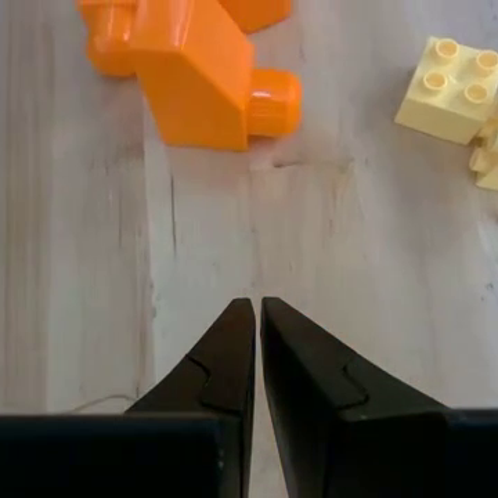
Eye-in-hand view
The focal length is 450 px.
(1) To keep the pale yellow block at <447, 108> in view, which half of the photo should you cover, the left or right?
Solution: left
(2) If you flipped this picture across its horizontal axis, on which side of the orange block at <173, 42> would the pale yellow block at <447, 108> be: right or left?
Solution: right
